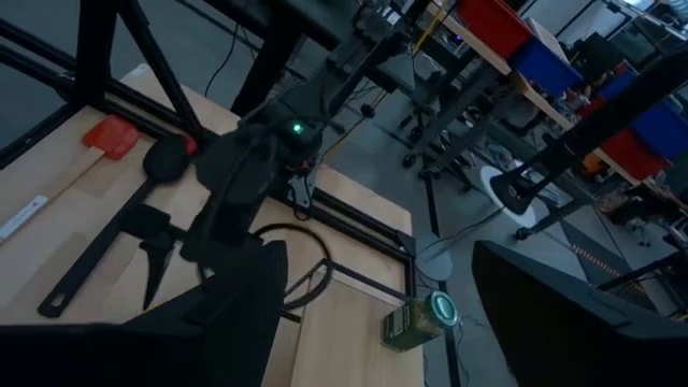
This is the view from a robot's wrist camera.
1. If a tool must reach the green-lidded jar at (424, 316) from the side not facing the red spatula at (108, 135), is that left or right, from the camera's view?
right
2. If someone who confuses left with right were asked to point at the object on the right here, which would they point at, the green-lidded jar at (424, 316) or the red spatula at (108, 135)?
the red spatula
